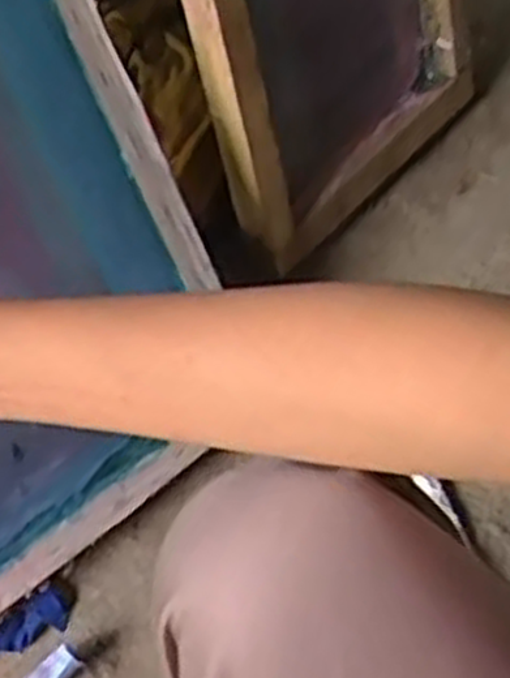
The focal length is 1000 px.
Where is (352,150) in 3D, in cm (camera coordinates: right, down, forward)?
(9.5, -18.3, 96.2)

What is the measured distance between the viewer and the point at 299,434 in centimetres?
33.3

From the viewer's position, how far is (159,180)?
0.738 meters

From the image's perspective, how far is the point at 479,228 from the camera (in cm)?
99.7

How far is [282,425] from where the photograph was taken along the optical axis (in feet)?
1.085

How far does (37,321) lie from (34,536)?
1.319 ft

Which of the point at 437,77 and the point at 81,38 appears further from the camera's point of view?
the point at 437,77

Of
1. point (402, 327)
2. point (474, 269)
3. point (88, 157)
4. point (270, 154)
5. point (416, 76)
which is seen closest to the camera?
point (402, 327)

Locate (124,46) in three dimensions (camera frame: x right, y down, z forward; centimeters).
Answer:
(-11.1, -25.1, 82.7)

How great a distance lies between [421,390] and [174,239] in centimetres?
46.1

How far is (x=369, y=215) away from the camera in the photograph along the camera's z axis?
37.46 inches

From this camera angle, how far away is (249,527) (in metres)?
0.338

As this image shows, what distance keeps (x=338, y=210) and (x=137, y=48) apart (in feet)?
0.792

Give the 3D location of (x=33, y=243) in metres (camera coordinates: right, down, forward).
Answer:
(-0.150, -0.064, 0.661)

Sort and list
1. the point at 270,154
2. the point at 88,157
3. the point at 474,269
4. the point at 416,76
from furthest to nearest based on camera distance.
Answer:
1. the point at 416,76
2. the point at 474,269
3. the point at 270,154
4. the point at 88,157

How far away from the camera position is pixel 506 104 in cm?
111.0

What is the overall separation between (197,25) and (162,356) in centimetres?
51.0

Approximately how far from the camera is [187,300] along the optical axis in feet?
1.067

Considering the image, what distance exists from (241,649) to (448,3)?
843mm

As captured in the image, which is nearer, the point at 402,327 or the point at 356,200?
the point at 402,327

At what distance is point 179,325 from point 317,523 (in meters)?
0.080

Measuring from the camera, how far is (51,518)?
2.284ft

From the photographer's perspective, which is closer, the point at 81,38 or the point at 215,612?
the point at 215,612
